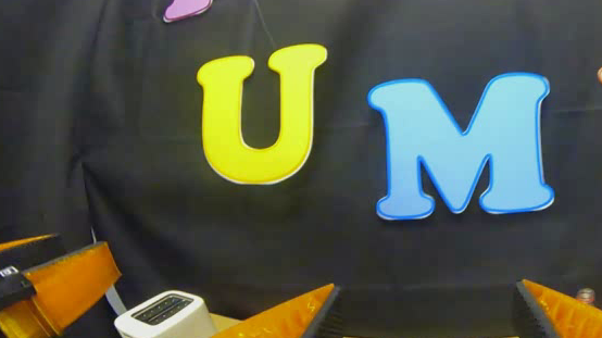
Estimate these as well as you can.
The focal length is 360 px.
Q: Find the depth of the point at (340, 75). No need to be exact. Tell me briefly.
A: Roughly 0.67 m from the viewpoint.
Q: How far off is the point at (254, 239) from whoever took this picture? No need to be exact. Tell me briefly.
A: Somewhere near 0.78 m.
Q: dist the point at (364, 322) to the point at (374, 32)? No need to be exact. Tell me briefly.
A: My estimate is 0.71 m.
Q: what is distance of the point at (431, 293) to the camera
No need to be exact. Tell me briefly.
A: Estimated at 0.64 m.
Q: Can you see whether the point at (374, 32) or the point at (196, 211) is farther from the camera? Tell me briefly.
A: It would be the point at (196, 211).
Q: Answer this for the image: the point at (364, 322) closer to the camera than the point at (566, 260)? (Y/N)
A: N
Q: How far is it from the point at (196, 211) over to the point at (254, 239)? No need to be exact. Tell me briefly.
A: Looks like 0.17 m.
